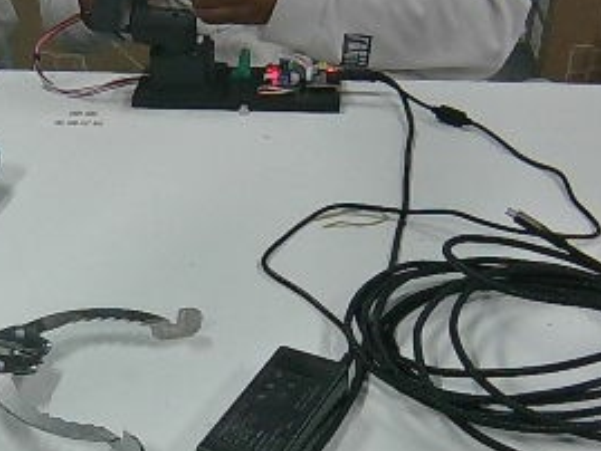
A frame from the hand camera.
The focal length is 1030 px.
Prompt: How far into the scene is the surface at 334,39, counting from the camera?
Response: 47.3 inches from the camera.

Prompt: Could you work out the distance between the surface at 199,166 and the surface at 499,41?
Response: Roughly 20.9 inches.

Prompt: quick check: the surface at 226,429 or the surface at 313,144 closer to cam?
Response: That's the surface at 226,429.

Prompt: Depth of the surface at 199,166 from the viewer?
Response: It's 34.3 inches away.

